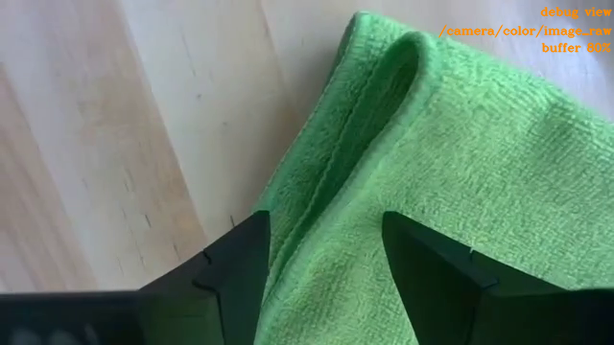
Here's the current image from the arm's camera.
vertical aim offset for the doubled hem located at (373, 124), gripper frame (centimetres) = up: 3
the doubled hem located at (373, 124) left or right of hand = right
